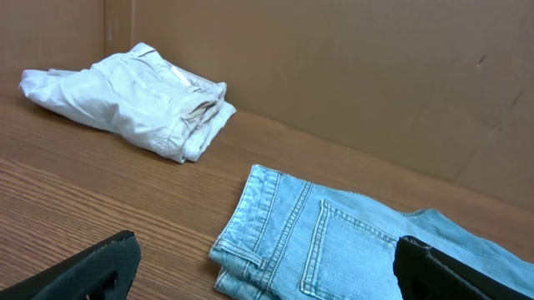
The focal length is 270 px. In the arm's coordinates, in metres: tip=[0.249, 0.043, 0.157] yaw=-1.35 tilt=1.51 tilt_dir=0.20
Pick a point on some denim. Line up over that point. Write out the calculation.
Denim: at (304, 245)
Going straight down, the gripper lands: below the picture
Gap right in the picture ≈ 0.084 m
Gap up in the picture ≈ 0.140 m
Picture right, in the arm's axes = (cos(yaw), sin(yaw)) = (cos(-1.35), sin(-1.35)) = (0.219, -0.976)
Picture up, in the arm's axes = (-sin(yaw), cos(yaw)) = (0.976, 0.219)
Move = gap right * picture right + gap up * picture up = 0.084 * (0.219, -0.976) + 0.140 * (0.976, 0.219) = (0.155, -0.051) m
New position = tip + move = (0.249, 0.043) + (0.155, -0.051) = (0.404, -0.008) m
Length of the move = sqrt(0.155^2 + (-0.051)^2) = 0.163 m
Lined up before the move (within 0.02 m)? 0.163 >= 0.02, so no
